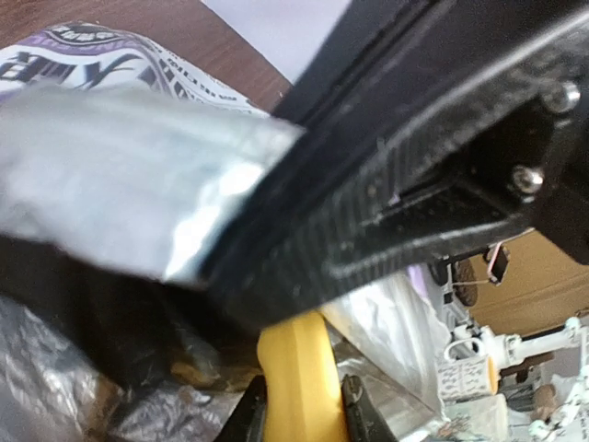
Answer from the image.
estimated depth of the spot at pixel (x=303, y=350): 87 millimeters
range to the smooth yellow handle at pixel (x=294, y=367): 82 millimeters
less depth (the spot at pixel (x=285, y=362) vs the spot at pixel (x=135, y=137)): The spot at pixel (x=135, y=137)
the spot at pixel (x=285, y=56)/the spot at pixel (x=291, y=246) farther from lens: The spot at pixel (x=285, y=56)
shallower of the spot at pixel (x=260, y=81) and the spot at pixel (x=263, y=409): The spot at pixel (x=263, y=409)
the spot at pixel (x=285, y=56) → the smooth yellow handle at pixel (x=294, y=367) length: 626 millimeters
